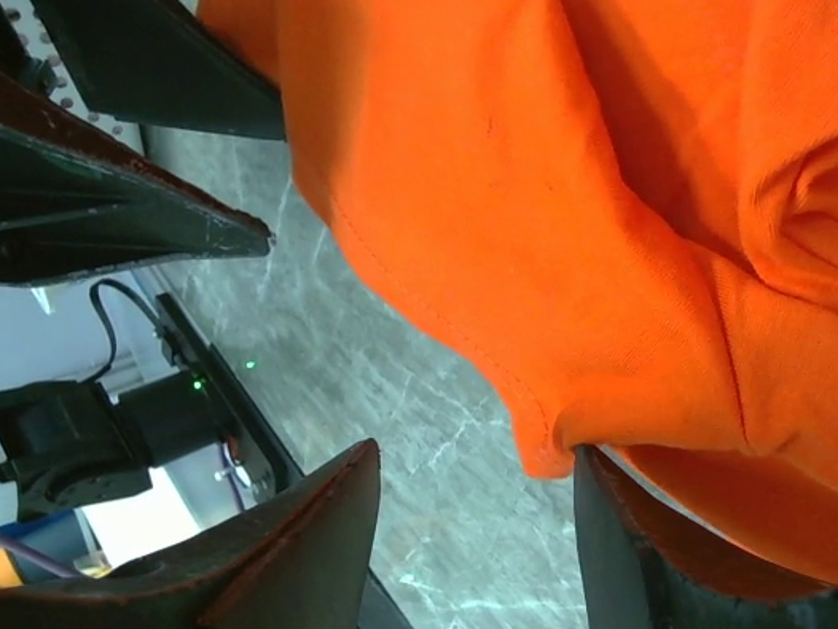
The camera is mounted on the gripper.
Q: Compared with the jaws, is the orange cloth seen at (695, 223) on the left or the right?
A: right
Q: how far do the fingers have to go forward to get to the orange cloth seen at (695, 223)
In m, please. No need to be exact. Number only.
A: 0.02
